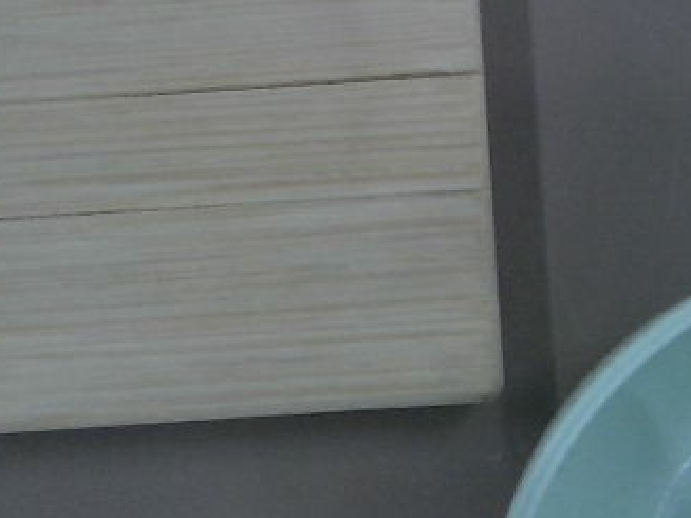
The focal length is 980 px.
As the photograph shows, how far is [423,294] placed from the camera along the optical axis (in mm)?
190

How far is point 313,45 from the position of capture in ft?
0.619

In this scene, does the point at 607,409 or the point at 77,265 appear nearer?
the point at 607,409

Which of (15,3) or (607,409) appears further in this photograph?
(15,3)

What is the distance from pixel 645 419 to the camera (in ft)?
0.633

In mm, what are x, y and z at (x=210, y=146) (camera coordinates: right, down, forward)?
(-26, -22, 190)

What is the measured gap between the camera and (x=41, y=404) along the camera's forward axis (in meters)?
0.194

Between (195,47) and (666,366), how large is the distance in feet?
0.349

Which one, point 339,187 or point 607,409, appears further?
point 339,187

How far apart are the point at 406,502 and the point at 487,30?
9.9 cm

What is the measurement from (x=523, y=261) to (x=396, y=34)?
53 mm

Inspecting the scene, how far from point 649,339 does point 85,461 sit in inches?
4.69

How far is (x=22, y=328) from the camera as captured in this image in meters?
0.194

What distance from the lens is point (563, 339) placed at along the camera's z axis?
0.203 metres

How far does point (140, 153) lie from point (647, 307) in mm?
107

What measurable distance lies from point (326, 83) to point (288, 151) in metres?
0.015

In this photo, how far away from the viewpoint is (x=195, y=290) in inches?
7.55

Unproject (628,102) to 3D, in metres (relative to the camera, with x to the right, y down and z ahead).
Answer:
(0.059, -0.032, 0.200)

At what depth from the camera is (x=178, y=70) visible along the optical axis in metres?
0.190

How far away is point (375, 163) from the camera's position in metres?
0.189

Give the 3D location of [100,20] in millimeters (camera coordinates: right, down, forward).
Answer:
(-48, -46, 190)
